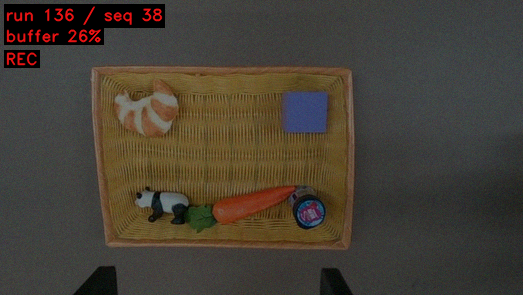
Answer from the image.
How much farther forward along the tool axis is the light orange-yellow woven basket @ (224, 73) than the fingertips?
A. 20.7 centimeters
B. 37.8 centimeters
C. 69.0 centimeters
B. 37.8 centimeters
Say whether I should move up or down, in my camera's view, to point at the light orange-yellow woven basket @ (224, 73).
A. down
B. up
B. up
